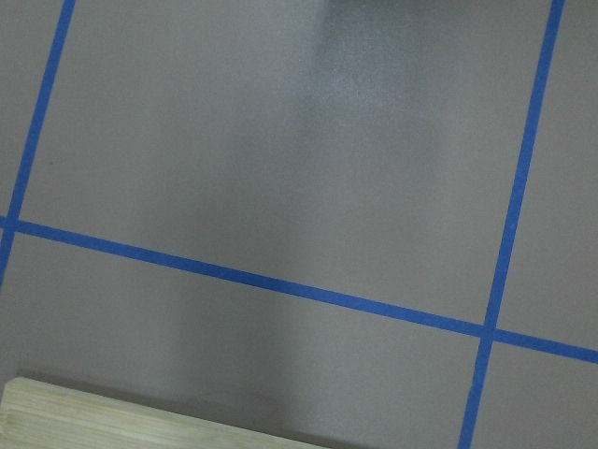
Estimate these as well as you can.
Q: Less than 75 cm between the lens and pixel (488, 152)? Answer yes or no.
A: yes
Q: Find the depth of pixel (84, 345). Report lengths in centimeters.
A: about 35.5 cm
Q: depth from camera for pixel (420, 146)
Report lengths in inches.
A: about 14.1 in
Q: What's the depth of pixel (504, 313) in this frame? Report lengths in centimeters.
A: about 35.2 cm
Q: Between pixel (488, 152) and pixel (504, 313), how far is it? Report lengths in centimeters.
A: about 13.3 cm
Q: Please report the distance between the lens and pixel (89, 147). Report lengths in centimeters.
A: about 36.2 cm
